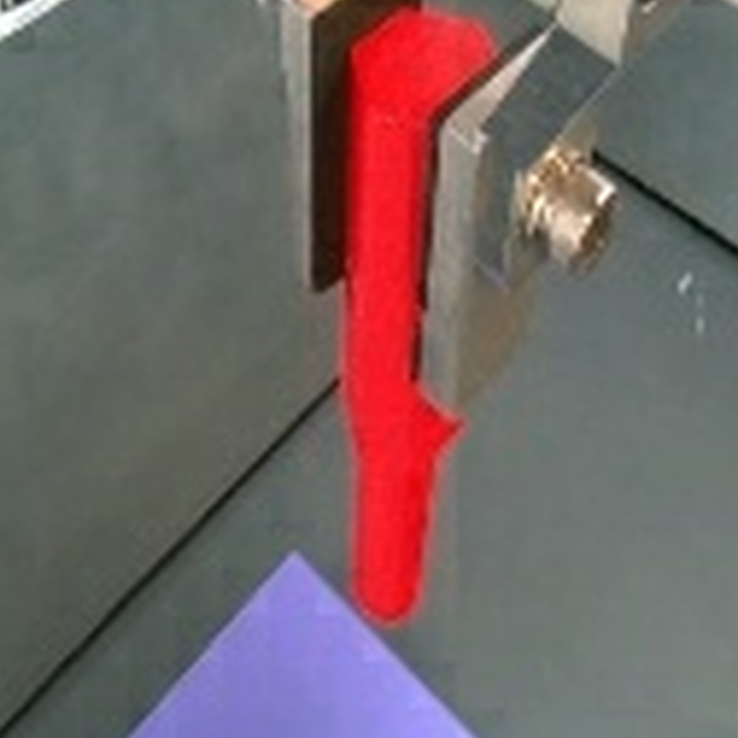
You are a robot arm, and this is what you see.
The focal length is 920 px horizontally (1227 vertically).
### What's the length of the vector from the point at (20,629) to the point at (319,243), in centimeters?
About 35.4 cm

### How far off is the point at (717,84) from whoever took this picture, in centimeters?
About 63.1 cm

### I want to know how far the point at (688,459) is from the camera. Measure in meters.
About 0.529 m

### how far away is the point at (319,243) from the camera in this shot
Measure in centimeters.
About 14.2 cm

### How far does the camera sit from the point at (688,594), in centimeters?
About 48.1 cm

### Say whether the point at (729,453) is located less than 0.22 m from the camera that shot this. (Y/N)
N

